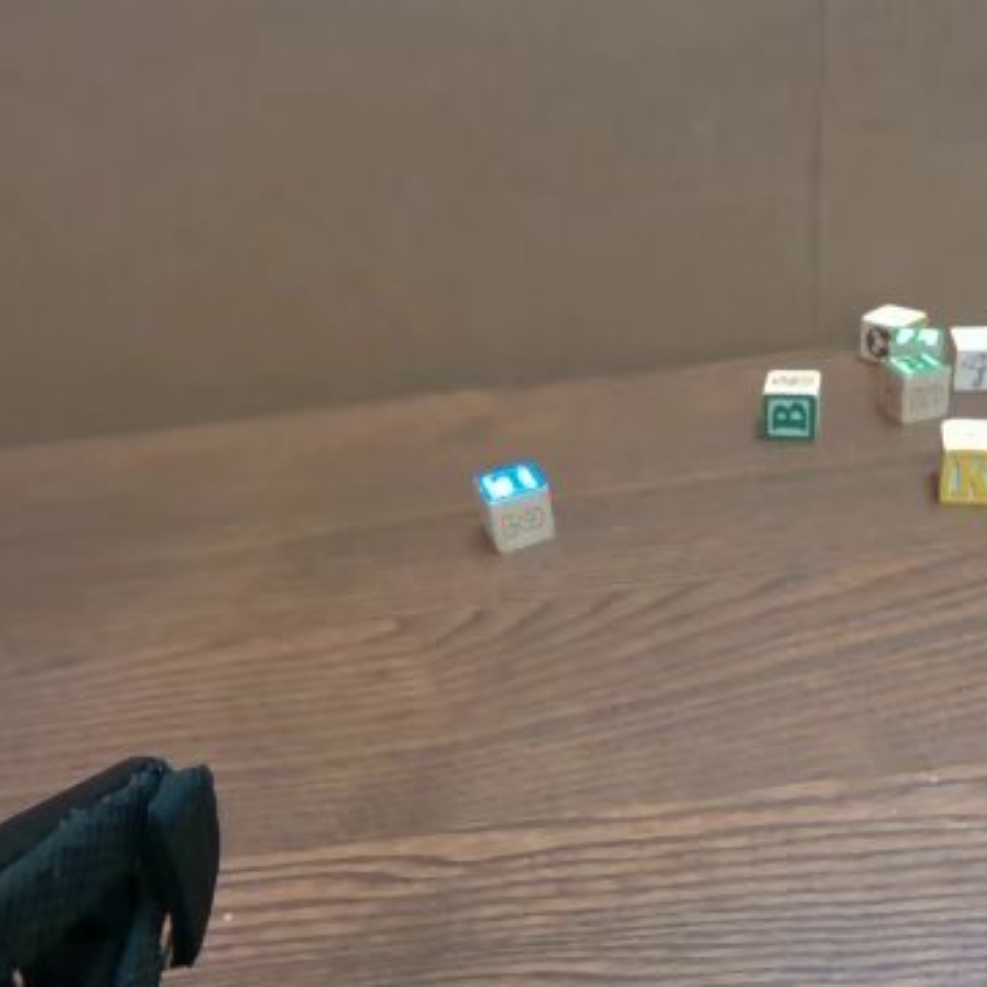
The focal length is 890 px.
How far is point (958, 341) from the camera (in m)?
0.531
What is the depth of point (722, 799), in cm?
29.9
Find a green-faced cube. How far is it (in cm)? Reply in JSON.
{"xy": [914, 374], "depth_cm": 50.0}
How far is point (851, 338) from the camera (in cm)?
63.2
